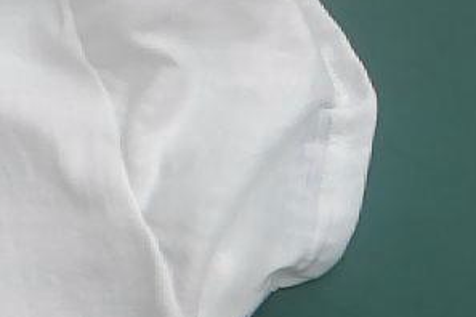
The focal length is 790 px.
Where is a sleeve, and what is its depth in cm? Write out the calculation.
Pixel: (242, 96)
Endpoints: (120, 134), (347, 41)
Size in the image = √((347 − 120)² + (134 − 41)²) = 245 px
Physical size ≈ 10.2 cm
Depth = focal length × physical size / size in the image = 790 × 10.2 / 245 = 32.9 cm
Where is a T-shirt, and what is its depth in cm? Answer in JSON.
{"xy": [100, 112], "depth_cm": 32.2}
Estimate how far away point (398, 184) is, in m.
0.334
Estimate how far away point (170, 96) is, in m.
0.325
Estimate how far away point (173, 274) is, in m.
0.317
